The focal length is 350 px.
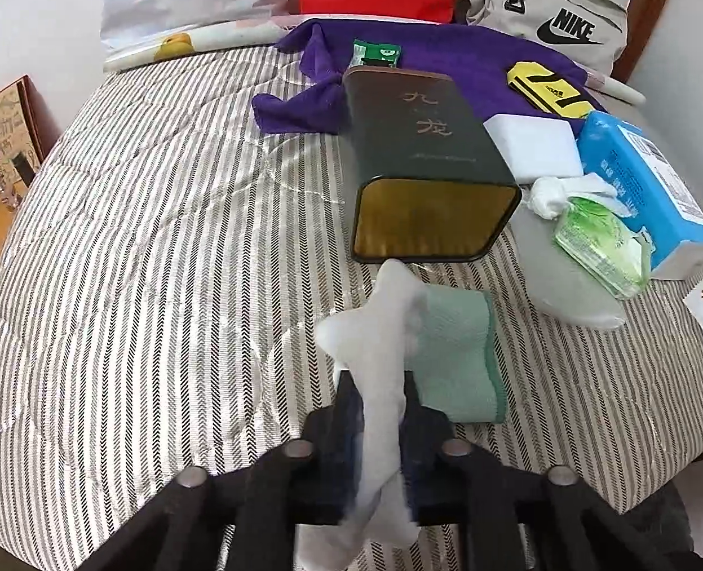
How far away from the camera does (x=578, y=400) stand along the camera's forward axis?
0.511 feet

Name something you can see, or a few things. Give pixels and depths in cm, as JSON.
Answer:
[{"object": "white foam block", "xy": [533, 141], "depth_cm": 20.9}, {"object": "purple fleece cloth", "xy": [437, 48], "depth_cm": 34.7}, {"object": "striped bed", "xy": [155, 240], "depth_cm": 18.9}, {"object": "limp white-and-green sock", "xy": [380, 353], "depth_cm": 10.5}, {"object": "dark green rectangular tin", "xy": [425, 150], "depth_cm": 14.8}]

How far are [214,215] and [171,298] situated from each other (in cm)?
6.1

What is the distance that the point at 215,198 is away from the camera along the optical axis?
209 mm

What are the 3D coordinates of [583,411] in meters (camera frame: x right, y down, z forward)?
(0.129, 0.071, 0.153)

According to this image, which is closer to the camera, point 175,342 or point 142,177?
point 175,342

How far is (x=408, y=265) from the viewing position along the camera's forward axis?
190 millimetres

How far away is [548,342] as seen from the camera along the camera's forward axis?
0.569ft

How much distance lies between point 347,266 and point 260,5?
0.383 m

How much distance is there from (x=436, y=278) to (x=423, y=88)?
0.118 m

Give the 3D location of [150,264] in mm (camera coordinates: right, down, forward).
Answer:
(-119, -13, 180)

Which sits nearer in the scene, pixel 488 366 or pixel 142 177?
pixel 488 366

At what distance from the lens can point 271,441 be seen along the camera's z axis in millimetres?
139

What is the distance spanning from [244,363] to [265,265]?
5.5 centimetres

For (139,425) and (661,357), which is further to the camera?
(661,357)

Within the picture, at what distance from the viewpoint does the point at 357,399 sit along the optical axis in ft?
0.325

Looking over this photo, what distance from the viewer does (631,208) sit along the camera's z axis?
8.15 inches

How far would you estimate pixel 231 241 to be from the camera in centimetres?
19.2
